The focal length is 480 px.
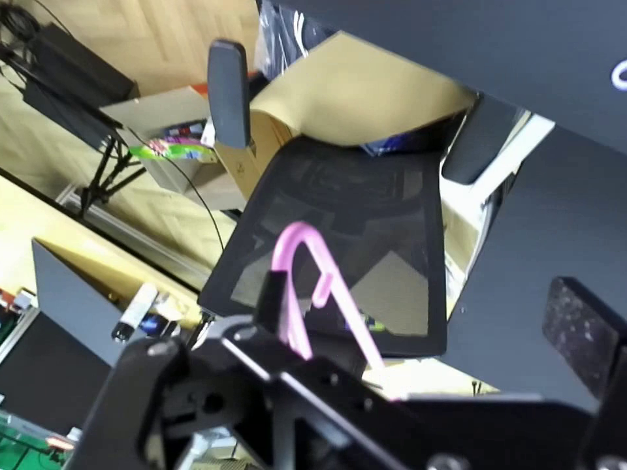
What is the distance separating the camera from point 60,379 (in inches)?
89.49

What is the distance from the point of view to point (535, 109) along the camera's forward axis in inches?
28.15

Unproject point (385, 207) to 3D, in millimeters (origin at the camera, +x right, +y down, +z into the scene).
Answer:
(165, -62, 1095)

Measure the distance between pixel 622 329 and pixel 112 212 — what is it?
2.819 m

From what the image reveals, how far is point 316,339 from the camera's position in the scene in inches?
36.29

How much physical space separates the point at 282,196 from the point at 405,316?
16.43 inches

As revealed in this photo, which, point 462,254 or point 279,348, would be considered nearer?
point 279,348

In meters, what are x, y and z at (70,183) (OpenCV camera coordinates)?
(-1.362, -0.288, 2.746)

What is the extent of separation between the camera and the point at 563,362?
968 millimetres

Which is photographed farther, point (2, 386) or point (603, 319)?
point (2, 386)

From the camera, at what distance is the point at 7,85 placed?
7.450 ft

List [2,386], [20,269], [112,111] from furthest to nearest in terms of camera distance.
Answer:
[2,386] → [20,269] → [112,111]

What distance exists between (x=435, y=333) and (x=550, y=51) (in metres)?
0.527

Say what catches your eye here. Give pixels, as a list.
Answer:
- pink coat hanger (356, 326)

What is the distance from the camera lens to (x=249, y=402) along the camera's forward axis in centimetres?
11.8

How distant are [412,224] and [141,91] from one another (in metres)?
1.526

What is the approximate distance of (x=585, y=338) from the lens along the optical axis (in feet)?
0.438

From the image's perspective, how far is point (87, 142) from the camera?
222.5 cm
